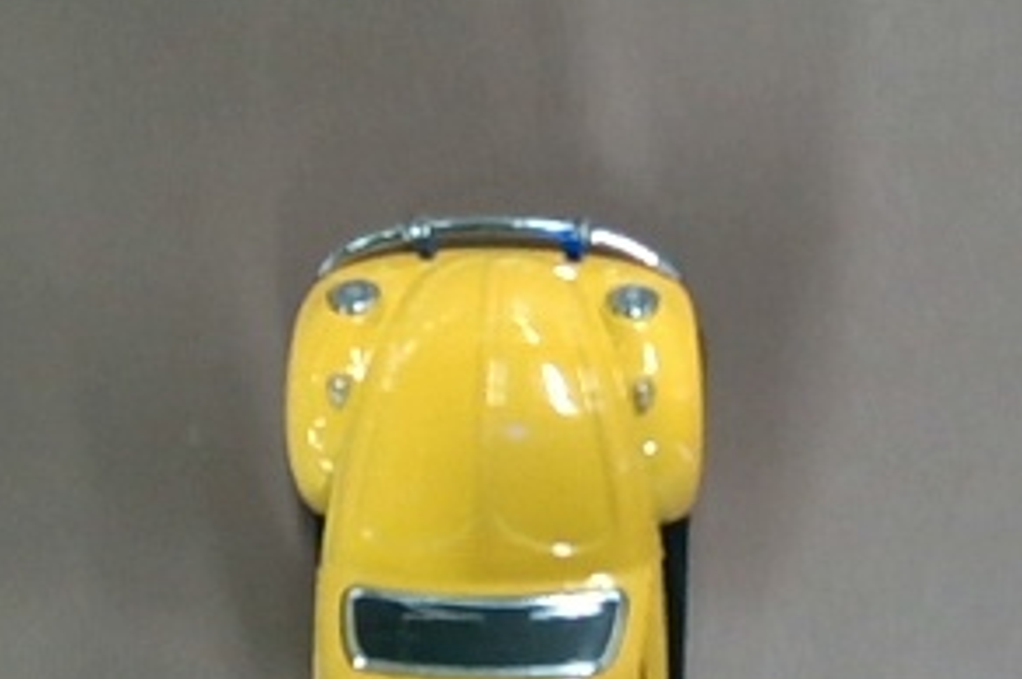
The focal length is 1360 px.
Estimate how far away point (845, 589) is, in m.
0.172
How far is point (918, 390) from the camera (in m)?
0.167
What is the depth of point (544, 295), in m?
0.144
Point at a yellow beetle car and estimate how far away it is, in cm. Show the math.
Position in the image: (495, 372)
Endpoints: (316, 661), (680, 661)
Size in pixels = 680 − 316 = 364 px
Real size ≈ 4.0 cm
Distance from the camera = focal length × real size ÷ size in pixels = 1360 × 4.0 ÷ 364 = 14.9 cm
